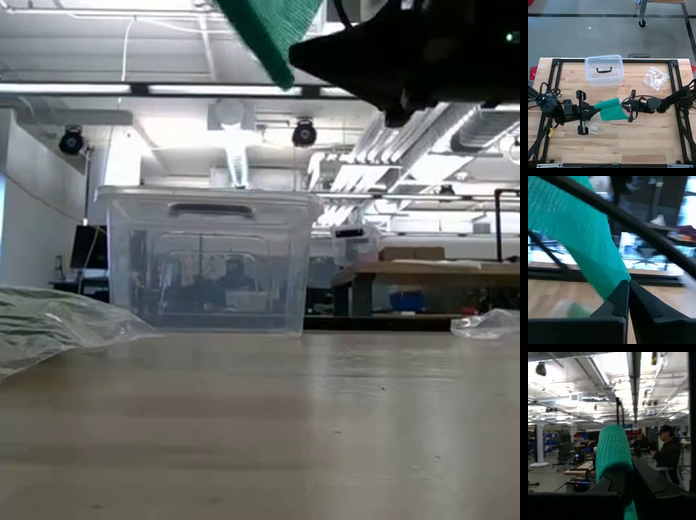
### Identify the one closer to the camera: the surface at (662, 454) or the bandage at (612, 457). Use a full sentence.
Measured from the camera, the closer of the surface at (662, 454) and the bandage at (612, 457) is the bandage at (612, 457).

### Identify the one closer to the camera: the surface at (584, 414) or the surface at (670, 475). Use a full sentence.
Measured from the camera, the closer of the surface at (584, 414) and the surface at (670, 475) is the surface at (670, 475).

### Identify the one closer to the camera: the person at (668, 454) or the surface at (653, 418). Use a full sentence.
Measured from the camera, the closer of the person at (668, 454) and the surface at (653, 418) is the person at (668, 454).

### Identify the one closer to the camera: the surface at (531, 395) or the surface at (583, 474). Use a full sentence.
Measured from the camera, the closer of the surface at (531, 395) and the surface at (583, 474) is the surface at (583, 474).

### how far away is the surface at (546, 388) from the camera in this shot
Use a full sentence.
In camera coordinates, the surface at (546, 388) has a depth of 4.7 metres.

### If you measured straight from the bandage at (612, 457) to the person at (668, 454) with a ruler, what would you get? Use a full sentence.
The bandage at (612, 457) and the person at (668, 454) are 2.1 metres apart.

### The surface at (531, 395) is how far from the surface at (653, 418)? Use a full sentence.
Measured point to point, the surface at (653, 418) and the surface at (531, 395) are 4.3 metres apart.

